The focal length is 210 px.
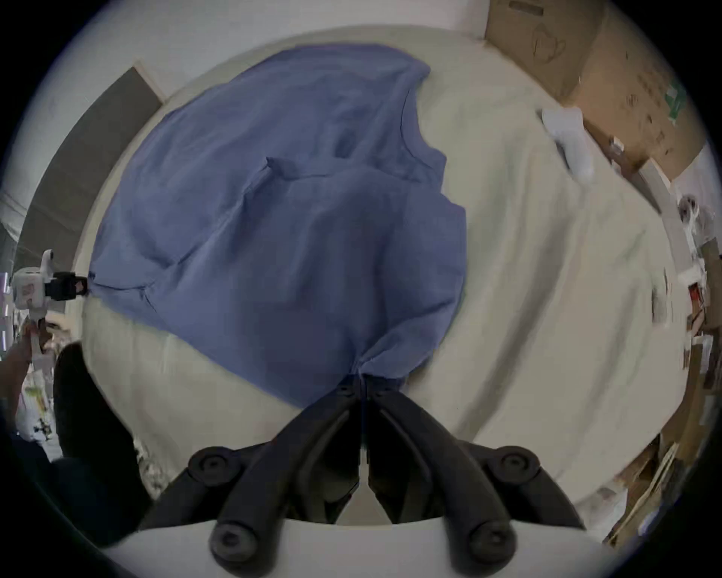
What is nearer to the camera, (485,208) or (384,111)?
(485,208)

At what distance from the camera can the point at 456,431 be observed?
0.097 m

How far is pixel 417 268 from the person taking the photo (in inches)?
4.70

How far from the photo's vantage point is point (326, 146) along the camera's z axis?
0.150 metres

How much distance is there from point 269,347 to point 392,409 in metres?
0.082

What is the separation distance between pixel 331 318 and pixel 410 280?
0.050 m

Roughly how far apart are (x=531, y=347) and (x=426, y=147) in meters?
0.165

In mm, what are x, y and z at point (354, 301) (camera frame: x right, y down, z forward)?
(-4, 7, 122)

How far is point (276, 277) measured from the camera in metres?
0.127

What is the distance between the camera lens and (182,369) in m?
0.125

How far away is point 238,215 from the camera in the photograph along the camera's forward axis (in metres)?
0.135

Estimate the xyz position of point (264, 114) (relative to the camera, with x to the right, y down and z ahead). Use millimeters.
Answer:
(-102, -184, 160)

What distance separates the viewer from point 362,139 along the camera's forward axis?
0.149 meters

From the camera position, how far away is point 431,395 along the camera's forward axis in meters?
0.106

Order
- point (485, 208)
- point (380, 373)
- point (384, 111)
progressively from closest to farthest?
point (380, 373) < point (485, 208) < point (384, 111)

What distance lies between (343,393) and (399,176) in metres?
0.142

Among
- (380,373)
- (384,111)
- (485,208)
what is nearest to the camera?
(380,373)

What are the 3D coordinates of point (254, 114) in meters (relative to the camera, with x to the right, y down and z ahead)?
(-0.114, -0.188, 0.160)

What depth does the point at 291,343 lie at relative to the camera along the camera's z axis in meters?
0.119

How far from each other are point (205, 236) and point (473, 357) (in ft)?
0.681

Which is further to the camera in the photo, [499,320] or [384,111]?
[384,111]

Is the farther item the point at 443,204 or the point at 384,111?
the point at 384,111
